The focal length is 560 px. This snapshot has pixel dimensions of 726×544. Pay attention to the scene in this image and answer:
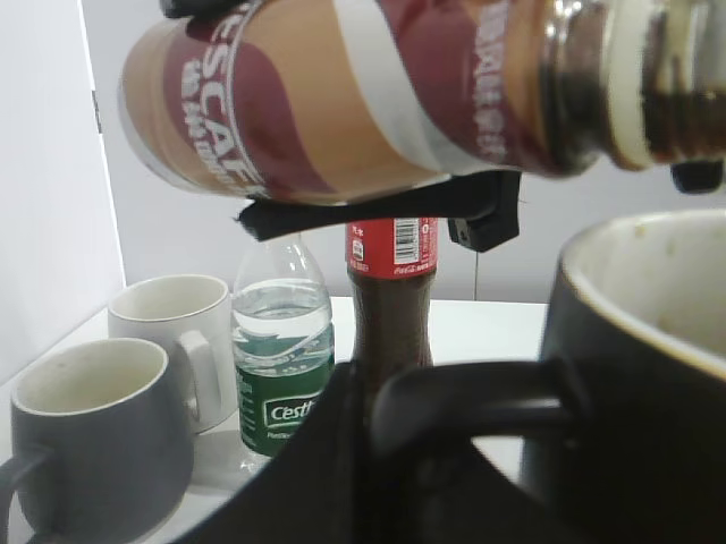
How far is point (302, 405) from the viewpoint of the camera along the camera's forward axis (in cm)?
31.4

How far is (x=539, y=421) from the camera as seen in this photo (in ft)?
0.260

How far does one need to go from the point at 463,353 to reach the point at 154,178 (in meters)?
0.375

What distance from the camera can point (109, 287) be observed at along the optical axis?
609mm

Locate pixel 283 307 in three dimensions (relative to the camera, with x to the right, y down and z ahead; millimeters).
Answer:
(-44, 30, 304)

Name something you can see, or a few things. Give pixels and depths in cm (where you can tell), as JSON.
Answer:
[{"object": "handle", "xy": [477, 397]}, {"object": "cola bottle", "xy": [391, 296], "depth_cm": 36.0}, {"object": "white mug", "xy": [171, 339], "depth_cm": 36.0}]

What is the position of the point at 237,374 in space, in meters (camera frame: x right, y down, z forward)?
(-0.071, 0.069, 0.317)

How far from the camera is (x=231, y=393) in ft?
1.288

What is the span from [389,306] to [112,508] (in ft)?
0.619

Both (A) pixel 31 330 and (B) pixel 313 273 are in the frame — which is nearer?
(B) pixel 313 273

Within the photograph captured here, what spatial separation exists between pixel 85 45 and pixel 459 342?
47.5cm

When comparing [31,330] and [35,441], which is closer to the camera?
[35,441]

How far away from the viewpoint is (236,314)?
31.0cm

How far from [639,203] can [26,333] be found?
598 mm

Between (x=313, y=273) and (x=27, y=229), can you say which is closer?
(x=313, y=273)

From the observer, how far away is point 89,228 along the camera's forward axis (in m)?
0.573

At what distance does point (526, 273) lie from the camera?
625 mm

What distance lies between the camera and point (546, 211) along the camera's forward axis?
23.61 inches
